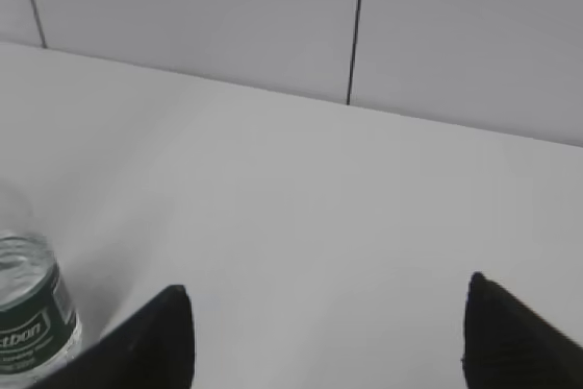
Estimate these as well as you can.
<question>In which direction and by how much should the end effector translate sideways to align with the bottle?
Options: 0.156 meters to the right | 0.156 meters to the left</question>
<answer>0.156 meters to the left</answer>
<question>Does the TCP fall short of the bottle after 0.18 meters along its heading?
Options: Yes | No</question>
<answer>No</answer>
